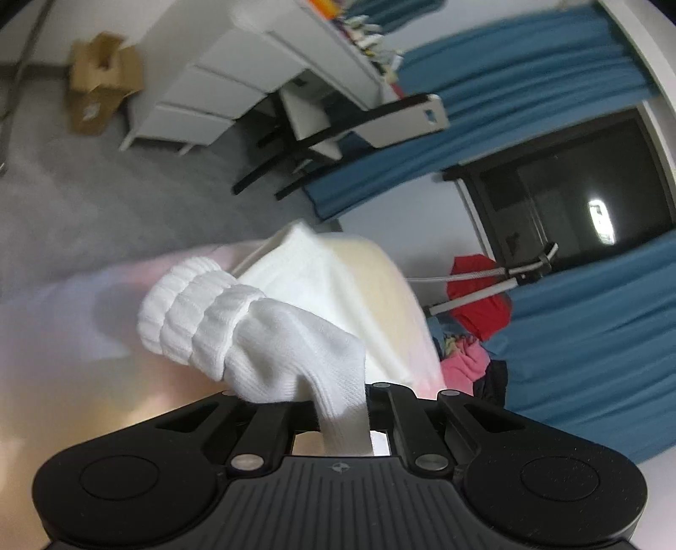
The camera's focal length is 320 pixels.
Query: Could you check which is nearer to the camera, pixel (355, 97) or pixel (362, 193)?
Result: Pixel (355, 97)
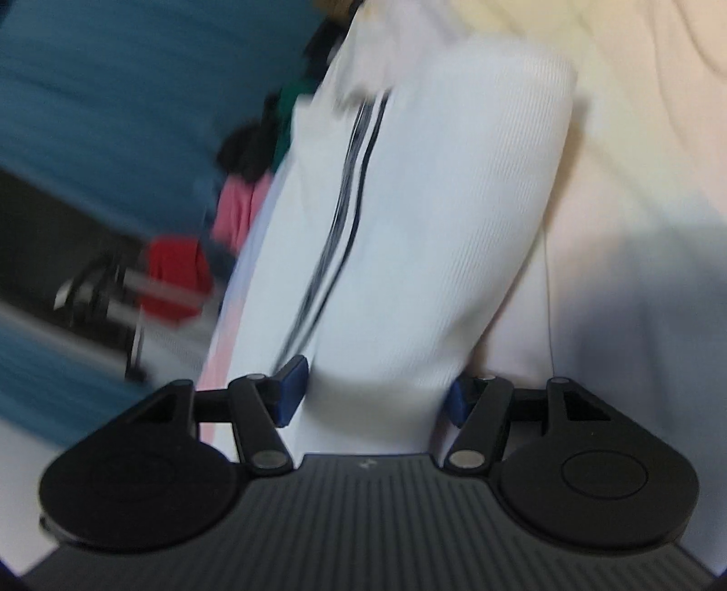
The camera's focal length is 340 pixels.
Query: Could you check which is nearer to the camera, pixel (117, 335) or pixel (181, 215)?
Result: Pixel (181, 215)
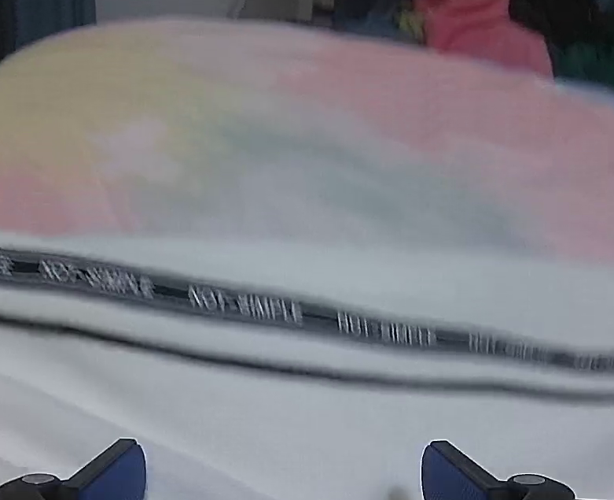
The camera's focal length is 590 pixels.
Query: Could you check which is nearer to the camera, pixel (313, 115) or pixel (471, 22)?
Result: Pixel (313, 115)
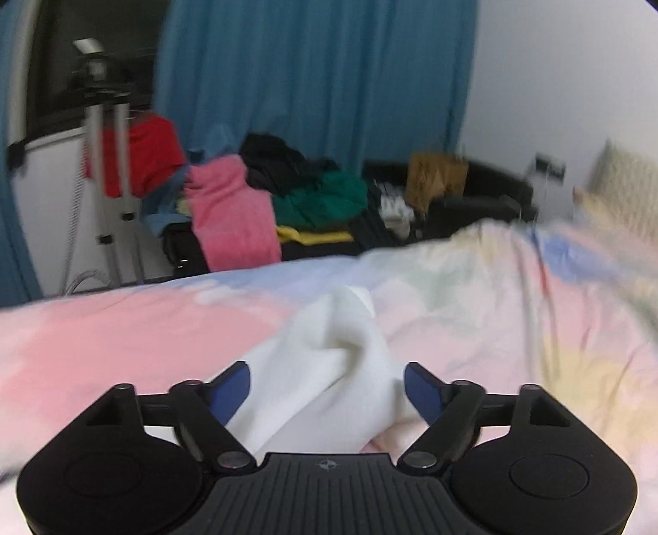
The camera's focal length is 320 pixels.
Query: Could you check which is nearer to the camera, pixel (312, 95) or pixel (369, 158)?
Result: Pixel (312, 95)
